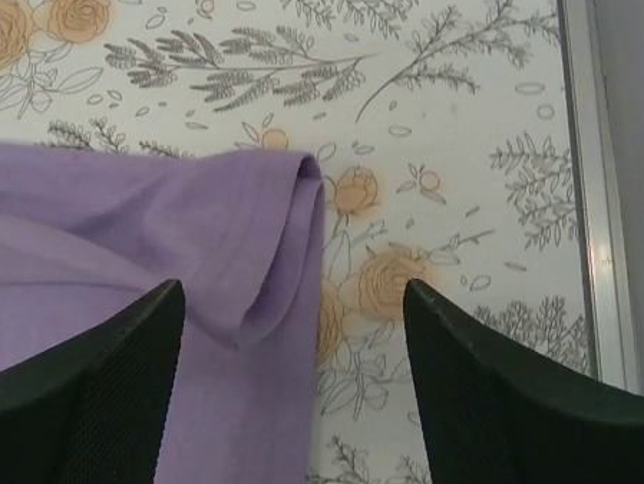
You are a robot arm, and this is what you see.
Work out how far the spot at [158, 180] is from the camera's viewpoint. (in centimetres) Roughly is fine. Depth: 22 cm.
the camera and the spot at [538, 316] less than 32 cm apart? Yes
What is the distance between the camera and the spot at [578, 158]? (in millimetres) Its depth is about 225 mm.
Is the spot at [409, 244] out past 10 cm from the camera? Yes
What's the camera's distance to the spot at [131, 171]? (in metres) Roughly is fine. 0.22 m or so.
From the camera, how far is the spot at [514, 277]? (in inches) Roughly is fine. About 9 in.
